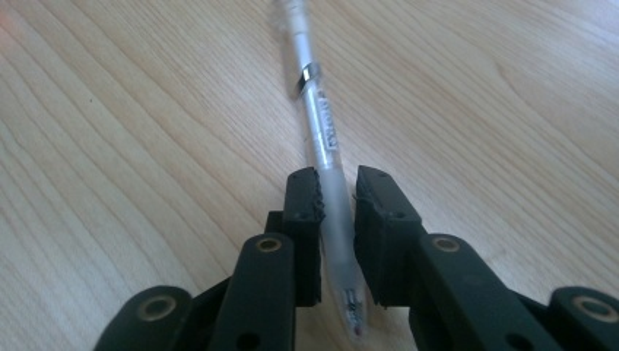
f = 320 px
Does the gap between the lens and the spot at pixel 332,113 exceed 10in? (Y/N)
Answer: N
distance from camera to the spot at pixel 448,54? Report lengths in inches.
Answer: 5.2in
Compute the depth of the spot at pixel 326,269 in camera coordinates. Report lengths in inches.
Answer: 3.7in
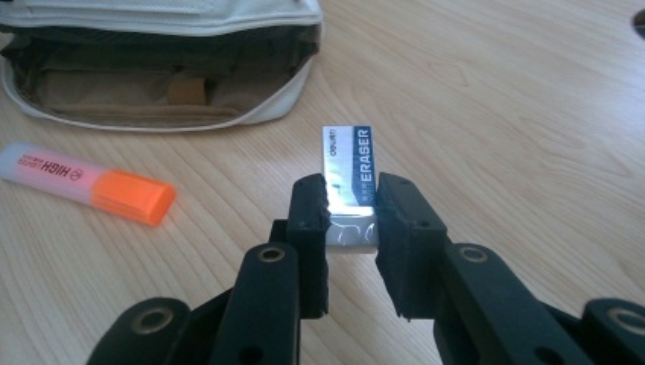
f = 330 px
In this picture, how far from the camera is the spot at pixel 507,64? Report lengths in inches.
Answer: 8.7in
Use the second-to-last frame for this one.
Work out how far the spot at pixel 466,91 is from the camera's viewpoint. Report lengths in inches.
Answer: 4.9in
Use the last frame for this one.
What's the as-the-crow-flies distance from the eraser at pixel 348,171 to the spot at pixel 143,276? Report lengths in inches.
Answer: 5.4in
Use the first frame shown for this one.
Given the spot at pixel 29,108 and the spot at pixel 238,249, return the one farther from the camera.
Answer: the spot at pixel 29,108
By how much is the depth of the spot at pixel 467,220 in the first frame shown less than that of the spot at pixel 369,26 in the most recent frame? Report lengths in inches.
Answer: 5.6in
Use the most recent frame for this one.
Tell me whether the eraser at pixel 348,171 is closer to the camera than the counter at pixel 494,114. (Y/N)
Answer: Y
